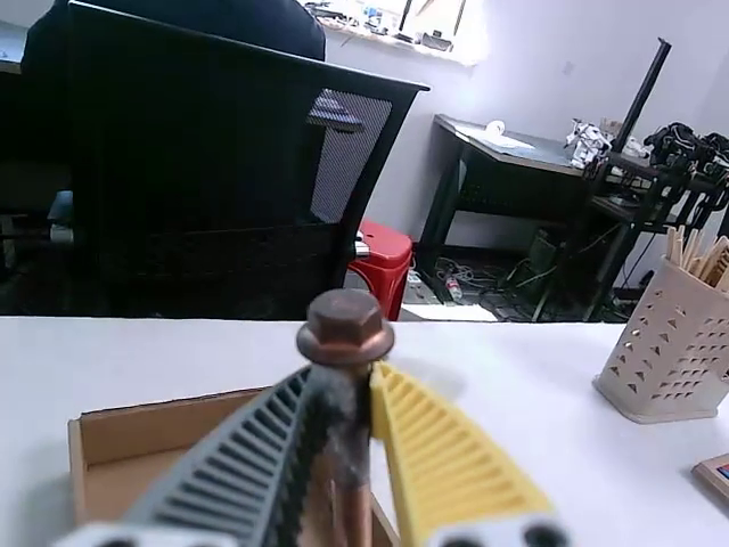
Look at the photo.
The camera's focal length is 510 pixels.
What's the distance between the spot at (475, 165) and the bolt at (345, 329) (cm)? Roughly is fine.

Close to 200cm.

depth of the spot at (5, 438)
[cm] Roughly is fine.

Depth: 35cm.

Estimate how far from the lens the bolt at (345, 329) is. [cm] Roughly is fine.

Approximately 11cm.

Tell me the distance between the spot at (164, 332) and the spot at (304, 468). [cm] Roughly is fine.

Straight line: 42cm.

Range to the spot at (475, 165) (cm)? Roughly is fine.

About 202cm.

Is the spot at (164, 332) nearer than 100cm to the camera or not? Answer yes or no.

Yes

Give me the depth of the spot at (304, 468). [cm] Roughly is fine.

Approximately 10cm.

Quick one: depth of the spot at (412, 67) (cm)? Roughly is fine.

That's 201cm.

